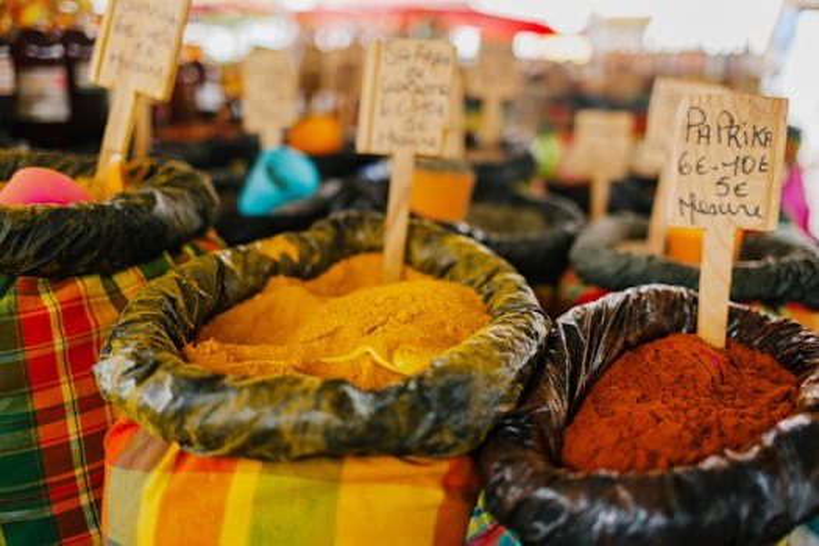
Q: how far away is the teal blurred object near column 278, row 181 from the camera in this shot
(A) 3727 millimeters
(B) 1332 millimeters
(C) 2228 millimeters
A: B
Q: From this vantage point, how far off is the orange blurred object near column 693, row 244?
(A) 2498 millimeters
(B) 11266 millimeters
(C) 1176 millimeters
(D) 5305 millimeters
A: C
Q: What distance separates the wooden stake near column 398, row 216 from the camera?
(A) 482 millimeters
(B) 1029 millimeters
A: B
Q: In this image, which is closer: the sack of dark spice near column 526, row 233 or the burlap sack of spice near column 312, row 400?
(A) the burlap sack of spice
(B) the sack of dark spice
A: A
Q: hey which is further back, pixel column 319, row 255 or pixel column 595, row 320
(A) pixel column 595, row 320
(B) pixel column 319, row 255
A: B
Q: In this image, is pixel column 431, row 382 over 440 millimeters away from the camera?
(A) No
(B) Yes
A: B
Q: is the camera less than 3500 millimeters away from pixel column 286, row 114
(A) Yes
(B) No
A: A
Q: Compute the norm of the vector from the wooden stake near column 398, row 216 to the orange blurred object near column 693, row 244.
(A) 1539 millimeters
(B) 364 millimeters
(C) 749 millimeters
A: B
